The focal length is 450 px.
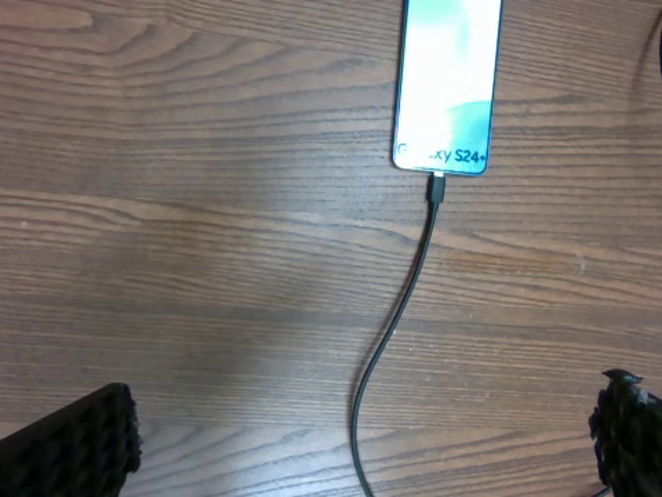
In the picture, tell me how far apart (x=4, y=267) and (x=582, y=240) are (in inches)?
17.12

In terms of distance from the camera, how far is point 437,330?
0.354 m

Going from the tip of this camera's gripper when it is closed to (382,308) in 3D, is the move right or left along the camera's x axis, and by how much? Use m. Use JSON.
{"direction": "right", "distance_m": 0.037}

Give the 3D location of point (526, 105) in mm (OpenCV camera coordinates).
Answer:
(156, -114, 349)

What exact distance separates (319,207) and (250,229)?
0.173 ft

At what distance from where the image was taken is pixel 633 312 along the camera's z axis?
0.375 metres

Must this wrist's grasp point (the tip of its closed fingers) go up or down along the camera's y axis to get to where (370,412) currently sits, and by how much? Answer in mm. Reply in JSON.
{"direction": "down", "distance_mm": 95}

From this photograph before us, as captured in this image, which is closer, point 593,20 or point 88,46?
point 88,46

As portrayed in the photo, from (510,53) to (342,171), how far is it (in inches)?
6.48

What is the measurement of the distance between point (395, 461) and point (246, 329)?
0.162 m

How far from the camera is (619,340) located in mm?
375

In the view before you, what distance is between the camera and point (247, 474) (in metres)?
0.344

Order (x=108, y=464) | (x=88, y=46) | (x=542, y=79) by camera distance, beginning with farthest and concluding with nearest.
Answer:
(x=542, y=79) → (x=88, y=46) → (x=108, y=464)

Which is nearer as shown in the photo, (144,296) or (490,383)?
(144,296)

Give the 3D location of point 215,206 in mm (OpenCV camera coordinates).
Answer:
(-82, -30, 326)

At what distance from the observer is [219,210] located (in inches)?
12.84

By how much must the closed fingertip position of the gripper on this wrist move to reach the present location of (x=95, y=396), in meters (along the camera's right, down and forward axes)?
(-0.047, -0.007, -0.012)

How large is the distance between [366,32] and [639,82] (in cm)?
23.5

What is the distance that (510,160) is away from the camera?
35.1 centimetres

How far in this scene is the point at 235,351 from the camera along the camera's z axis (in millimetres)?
335

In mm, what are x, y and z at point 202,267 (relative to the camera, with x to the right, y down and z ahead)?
(-92, 13, 328)

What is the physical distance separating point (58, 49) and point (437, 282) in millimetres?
314

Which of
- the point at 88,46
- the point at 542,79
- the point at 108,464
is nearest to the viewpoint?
the point at 108,464

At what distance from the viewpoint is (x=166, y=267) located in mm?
325

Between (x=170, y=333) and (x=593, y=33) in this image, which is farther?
(x=593, y=33)

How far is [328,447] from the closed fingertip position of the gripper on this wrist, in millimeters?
283

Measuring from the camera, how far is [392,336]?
0.350 m
